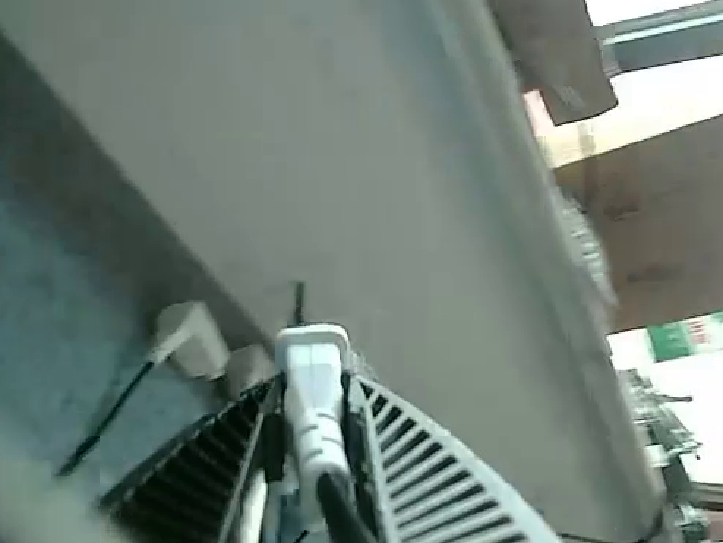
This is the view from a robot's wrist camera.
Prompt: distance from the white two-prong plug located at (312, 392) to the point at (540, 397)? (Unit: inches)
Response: roughly 20.9 in

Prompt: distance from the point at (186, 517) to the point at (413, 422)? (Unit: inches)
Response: roughly 1.6 in

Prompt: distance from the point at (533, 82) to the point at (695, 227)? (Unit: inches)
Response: roughly 8.5 in

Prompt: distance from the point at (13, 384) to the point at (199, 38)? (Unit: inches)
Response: roughly 8.6 in

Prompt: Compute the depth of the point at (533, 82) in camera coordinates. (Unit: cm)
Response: Looks like 43.6 cm.

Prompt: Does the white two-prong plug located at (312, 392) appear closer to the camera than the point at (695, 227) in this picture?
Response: Yes.

